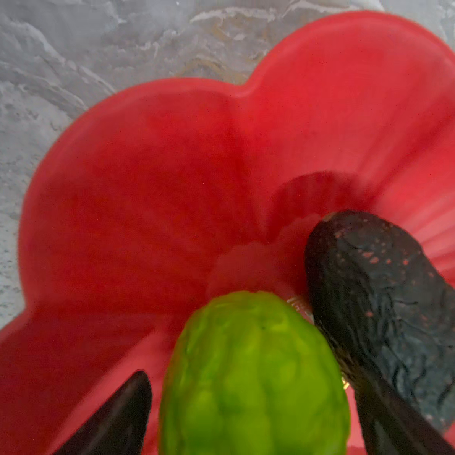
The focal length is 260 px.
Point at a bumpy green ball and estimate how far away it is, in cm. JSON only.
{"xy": [256, 397], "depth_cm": 7.3}
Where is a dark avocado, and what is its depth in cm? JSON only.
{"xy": [391, 317], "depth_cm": 8.5}
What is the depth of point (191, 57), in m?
0.119
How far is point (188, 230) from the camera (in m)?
0.102
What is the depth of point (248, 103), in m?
0.077
